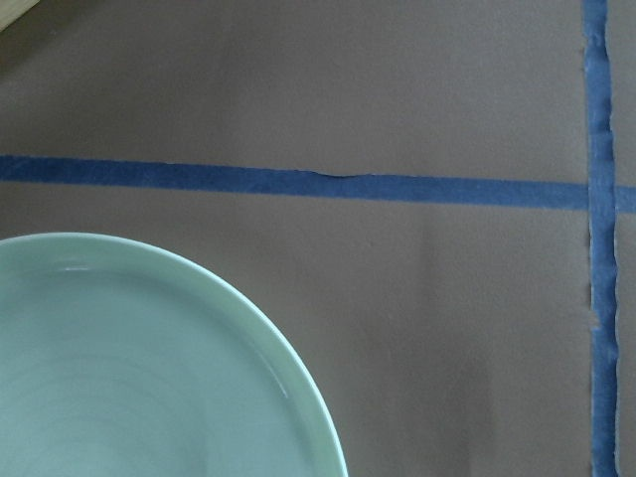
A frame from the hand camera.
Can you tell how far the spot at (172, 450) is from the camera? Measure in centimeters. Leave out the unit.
15.9
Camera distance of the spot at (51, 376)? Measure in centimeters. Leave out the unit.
16.2
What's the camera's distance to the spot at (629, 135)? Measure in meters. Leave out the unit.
0.171
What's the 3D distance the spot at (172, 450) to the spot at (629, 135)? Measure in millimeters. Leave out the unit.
200
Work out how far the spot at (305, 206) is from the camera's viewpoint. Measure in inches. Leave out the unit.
6.8
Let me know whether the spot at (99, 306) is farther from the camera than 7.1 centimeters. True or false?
true
